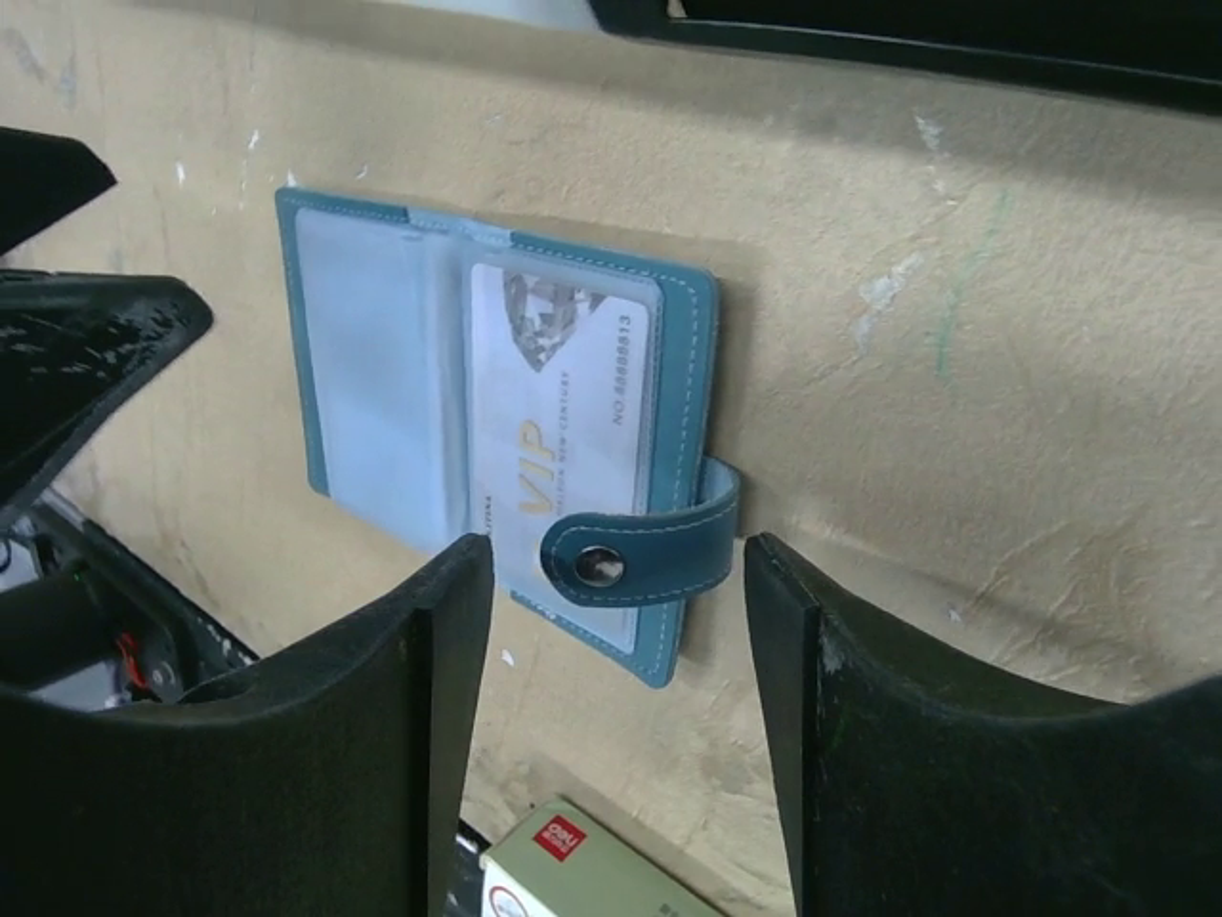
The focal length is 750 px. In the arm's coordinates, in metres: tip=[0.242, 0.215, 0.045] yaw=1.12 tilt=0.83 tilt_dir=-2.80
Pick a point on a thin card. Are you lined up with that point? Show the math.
Thin card: pixel (558, 348)
Spot straight below the gripper: (617, 548)
Offset right in the picture ≈ -0.034 m
Offset up in the picture ≈ 0.033 m
Picture right, in the arm's axes = (cos(yaw), sin(yaw)) = (cos(1.12), sin(1.12)) = (0.436, 0.900)
Picture up, in the arm's axes = (-sin(yaw), cos(yaw)) = (-0.900, 0.436)
Move = offset right · picture right + offset up · picture up = -0.034 · (0.436, 0.900) + 0.033 · (-0.900, 0.436) = (-0.045, -0.016) m
Target = tip + move = (0.242, 0.215) + (-0.045, -0.016) = (0.197, 0.199) m
Length of the move = √((-0.045)² + (-0.016)²) = 0.048 m
Lined up (within 0.02 m)? 0.048 ≥ 0.02, so no
